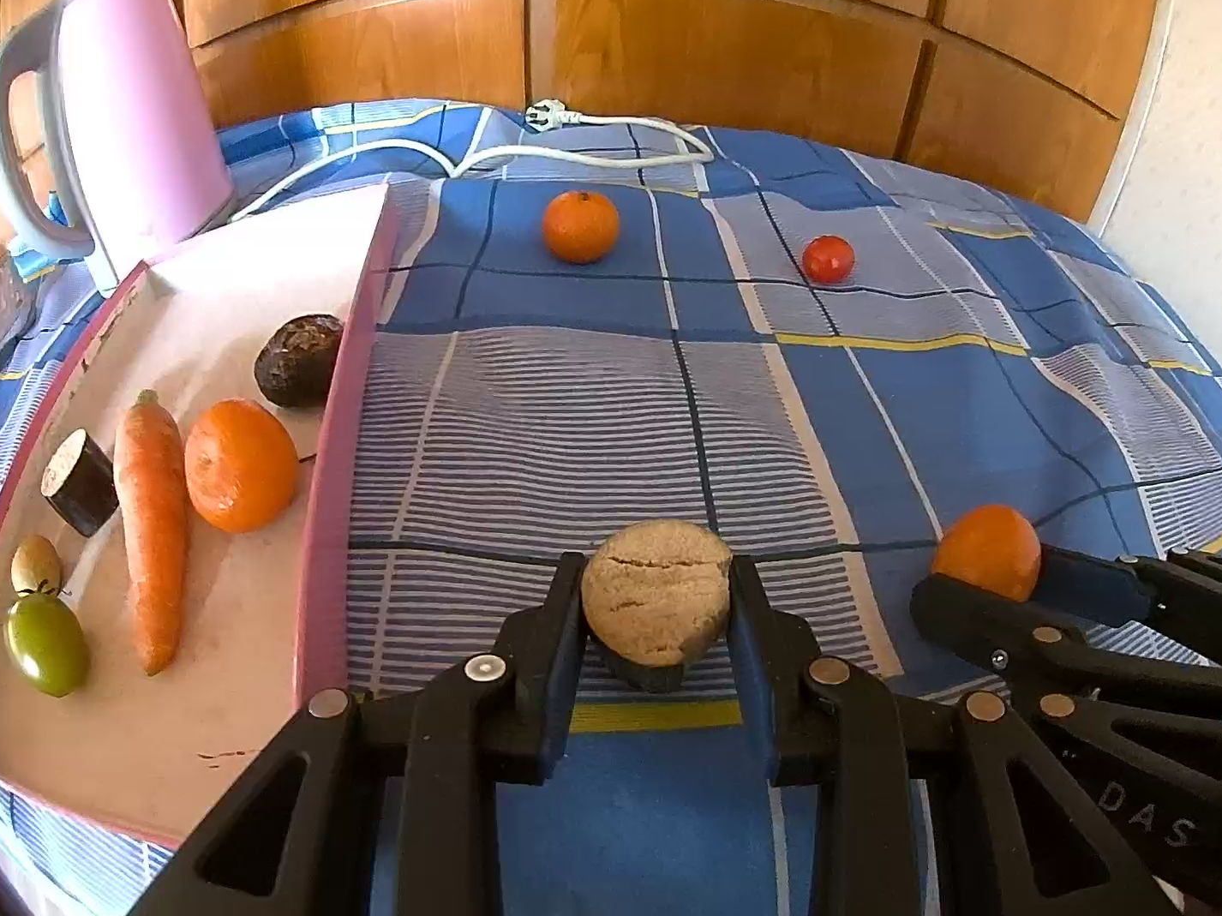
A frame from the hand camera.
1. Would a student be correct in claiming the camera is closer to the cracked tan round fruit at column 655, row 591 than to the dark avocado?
Yes.
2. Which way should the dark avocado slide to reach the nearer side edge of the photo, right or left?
Left.
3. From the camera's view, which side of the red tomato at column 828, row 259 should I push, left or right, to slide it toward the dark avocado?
Right.
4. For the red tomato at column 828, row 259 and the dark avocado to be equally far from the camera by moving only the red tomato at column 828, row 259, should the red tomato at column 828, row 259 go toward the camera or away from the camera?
Toward the camera.
